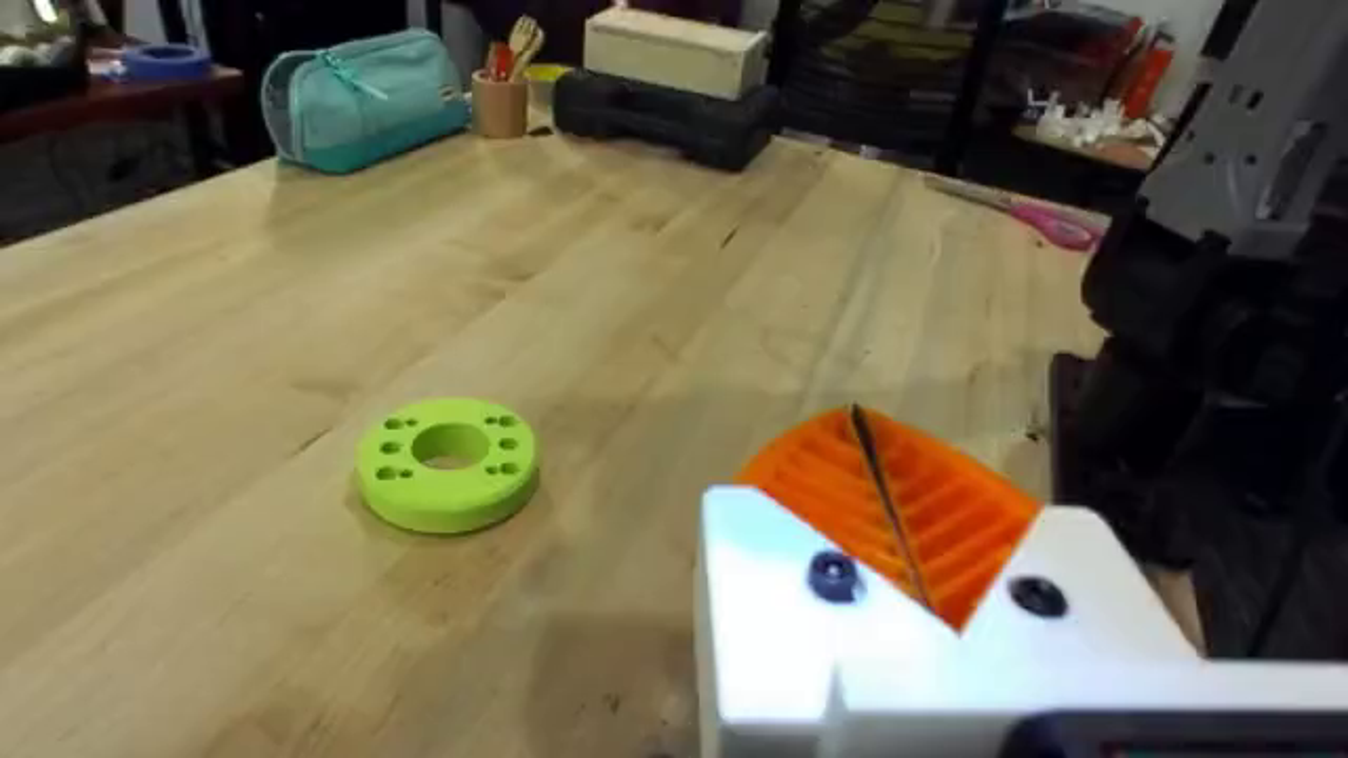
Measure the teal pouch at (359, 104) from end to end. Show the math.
Physical size ≈ 20.8 cm
Edge pixels: (267, 123), (461, 84)
Size in the image = √((461 - 267)² + (123 - 84)²) = 198 px
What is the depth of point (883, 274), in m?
0.67
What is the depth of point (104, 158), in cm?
236.7
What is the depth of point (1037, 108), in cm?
187.2
